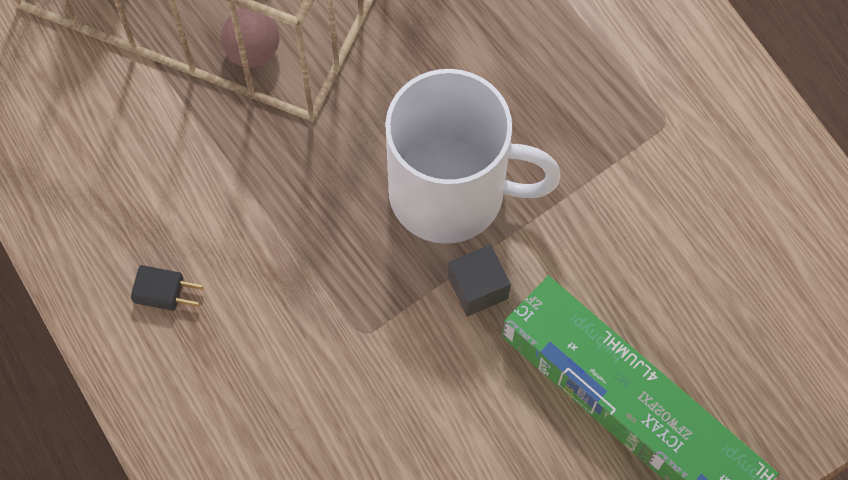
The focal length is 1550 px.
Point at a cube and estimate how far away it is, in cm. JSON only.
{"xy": [479, 280], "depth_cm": 105.0}
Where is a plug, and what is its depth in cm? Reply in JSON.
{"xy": [160, 288], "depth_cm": 106.6}
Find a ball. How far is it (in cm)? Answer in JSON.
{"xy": [253, 38], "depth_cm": 110.6}
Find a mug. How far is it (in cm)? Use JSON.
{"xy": [450, 145], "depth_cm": 111.6}
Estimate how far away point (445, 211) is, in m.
1.037
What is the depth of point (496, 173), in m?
1.013
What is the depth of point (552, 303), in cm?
103.9
